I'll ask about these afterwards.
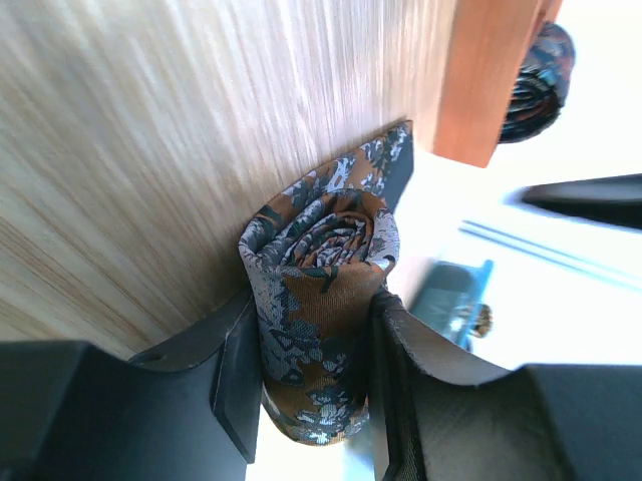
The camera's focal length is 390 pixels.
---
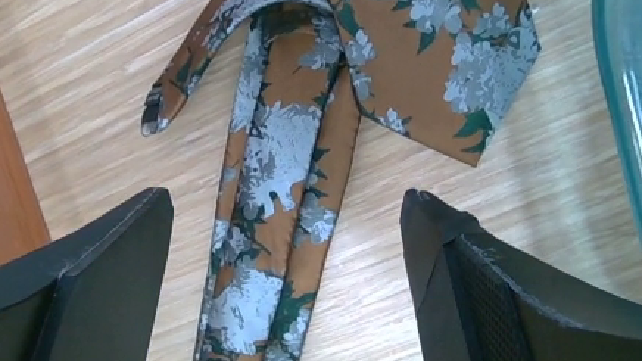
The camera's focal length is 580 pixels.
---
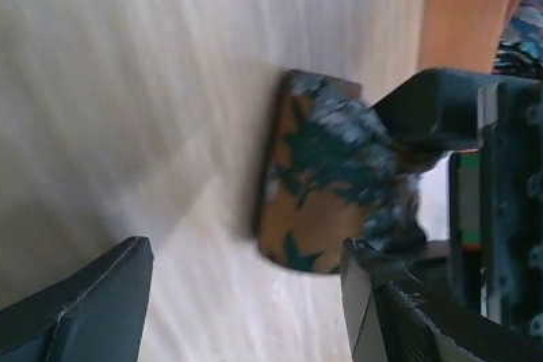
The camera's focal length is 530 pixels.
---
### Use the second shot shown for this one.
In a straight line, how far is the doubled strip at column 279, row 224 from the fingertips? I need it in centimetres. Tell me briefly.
Roughly 10.8 cm.

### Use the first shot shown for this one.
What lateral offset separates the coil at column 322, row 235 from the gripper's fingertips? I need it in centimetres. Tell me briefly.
Around 0.3 cm to the right.

